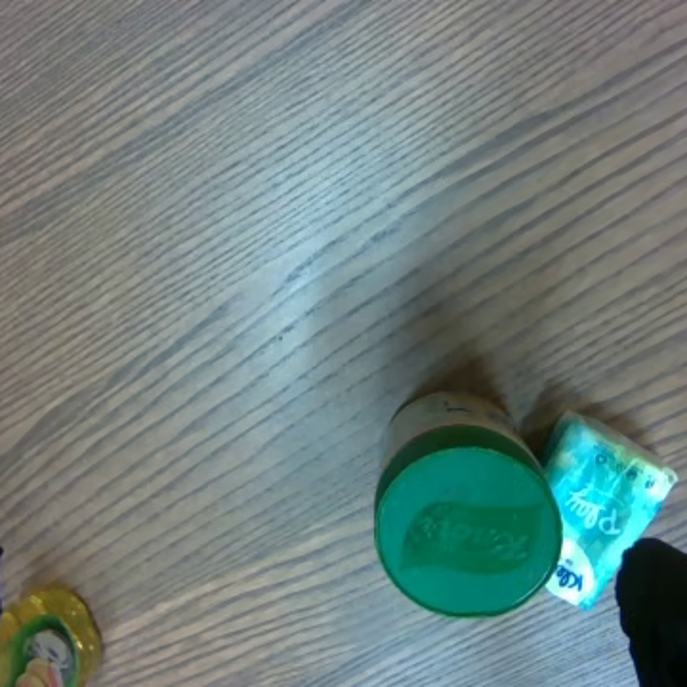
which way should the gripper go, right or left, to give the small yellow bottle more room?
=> Right.
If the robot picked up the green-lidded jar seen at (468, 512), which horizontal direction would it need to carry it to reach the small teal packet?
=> Right.
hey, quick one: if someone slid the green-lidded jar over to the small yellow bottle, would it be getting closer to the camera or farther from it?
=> Farther.
